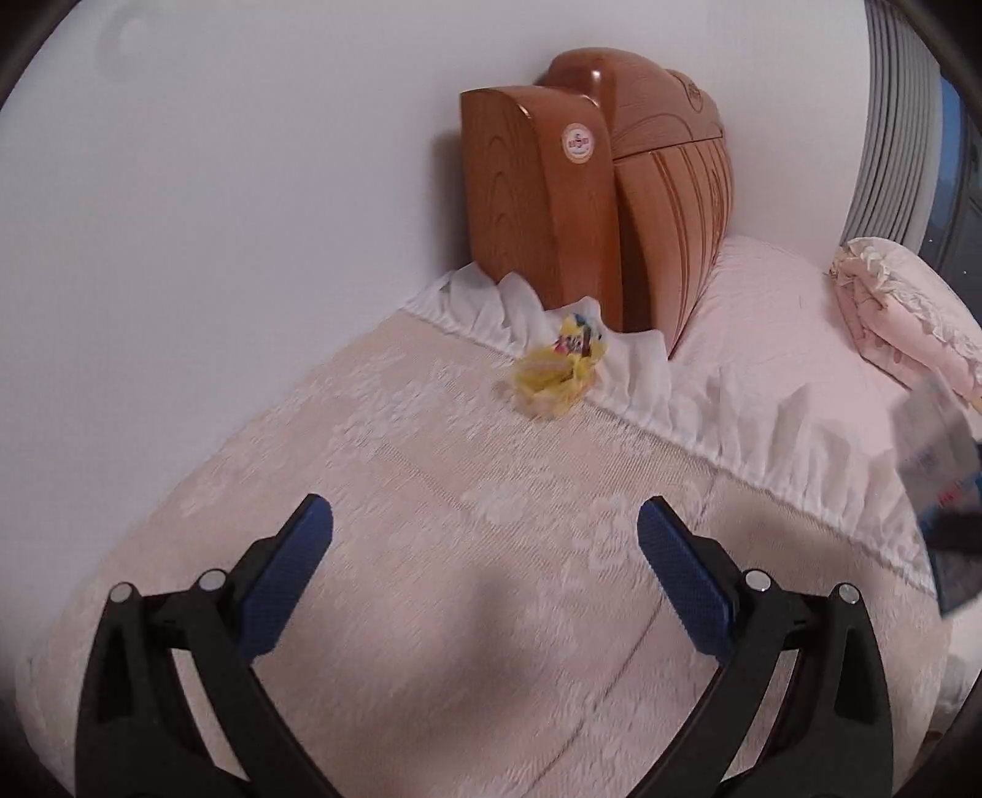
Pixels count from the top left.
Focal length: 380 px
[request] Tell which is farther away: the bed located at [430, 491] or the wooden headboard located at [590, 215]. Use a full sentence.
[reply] Given the bed located at [430, 491] and the wooden headboard located at [590, 215], the farther one from the lens is the wooden headboard.
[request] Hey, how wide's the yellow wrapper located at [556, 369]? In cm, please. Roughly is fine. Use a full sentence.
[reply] The physical width of the yellow wrapper located at [556, 369] comes out to 4 centimetres.
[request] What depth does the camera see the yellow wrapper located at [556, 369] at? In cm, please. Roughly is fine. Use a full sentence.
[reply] Along the camera's viewing axis, the yellow wrapper located at [556, 369] is 23 centimetres out.
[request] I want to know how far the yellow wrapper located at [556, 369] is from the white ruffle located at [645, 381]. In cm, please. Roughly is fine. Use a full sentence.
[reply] Taking depth into account, the yellow wrapper located at [556, 369] and the white ruffle located at [645, 381] are 7 centimetres apart.
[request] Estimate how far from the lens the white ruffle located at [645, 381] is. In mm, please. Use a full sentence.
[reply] The z-distance from the camera to the white ruffle located at [645, 381] is 243 millimetres.
